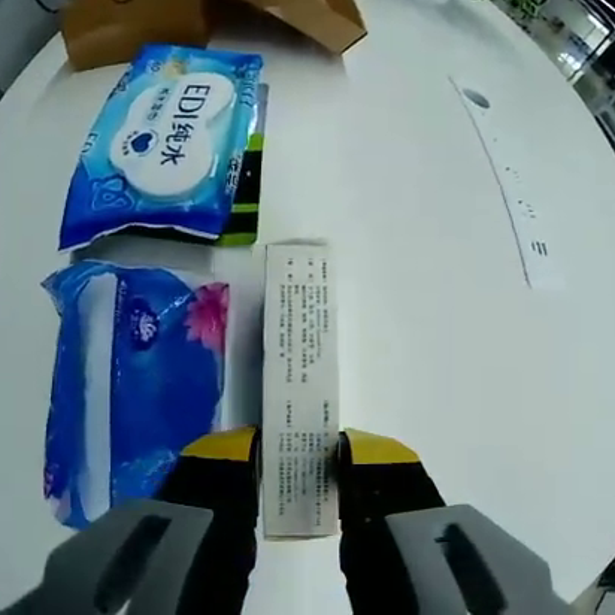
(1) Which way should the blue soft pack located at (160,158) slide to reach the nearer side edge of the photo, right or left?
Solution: left
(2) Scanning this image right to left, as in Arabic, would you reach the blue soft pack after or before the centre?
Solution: after
